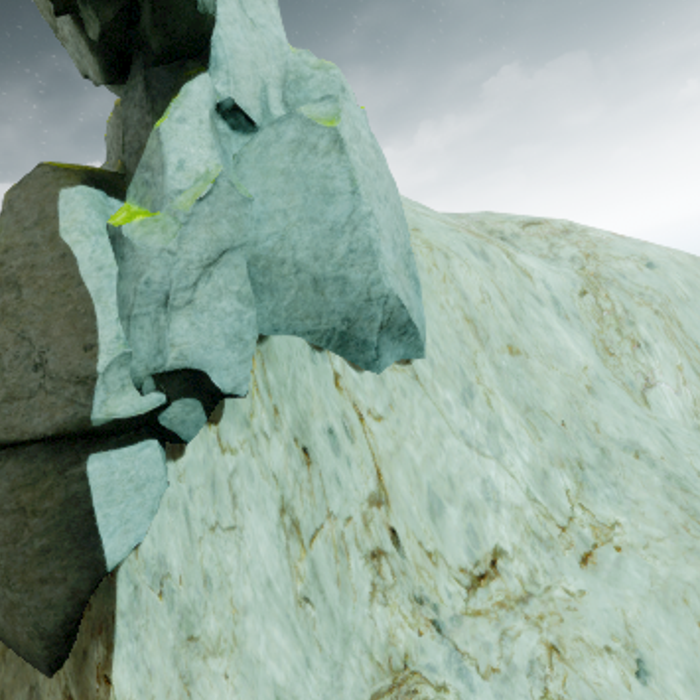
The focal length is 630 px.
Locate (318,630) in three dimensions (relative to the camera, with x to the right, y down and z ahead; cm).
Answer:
(-77, 572, 1373)

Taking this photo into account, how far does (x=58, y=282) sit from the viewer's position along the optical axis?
13.5m

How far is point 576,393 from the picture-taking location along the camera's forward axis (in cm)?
1598

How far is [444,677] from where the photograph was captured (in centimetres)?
1285

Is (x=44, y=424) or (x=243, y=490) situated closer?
(x=44, y=424)

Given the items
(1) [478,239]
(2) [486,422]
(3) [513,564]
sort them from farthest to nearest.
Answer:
1. (1) [478,239]
2. (2) [486,422]
3. (3) [513,564]

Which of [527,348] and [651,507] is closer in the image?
[651,507]

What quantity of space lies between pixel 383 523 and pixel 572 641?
152 inches

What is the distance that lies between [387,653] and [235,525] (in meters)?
4.00

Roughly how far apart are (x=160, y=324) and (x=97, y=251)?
2.40 m

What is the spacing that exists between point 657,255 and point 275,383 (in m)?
11.5

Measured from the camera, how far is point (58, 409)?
13.2 metres

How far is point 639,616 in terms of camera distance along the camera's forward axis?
13401 millimetres

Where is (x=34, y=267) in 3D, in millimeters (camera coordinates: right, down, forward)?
(-7365, -1920, 13610)

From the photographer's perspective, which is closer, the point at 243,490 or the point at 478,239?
the point at 243,490

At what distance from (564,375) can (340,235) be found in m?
6.39

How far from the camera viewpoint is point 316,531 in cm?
1408

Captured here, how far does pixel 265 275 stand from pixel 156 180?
327 centimetres

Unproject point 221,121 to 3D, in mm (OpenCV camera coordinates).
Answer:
(-3062, -5474, 14332)

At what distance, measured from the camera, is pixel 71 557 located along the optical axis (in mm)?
13870

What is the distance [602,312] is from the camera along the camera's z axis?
56.9 feet

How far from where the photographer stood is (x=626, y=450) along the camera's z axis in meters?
15.4

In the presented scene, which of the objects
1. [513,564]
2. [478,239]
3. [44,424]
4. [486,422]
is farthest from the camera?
[478,239]
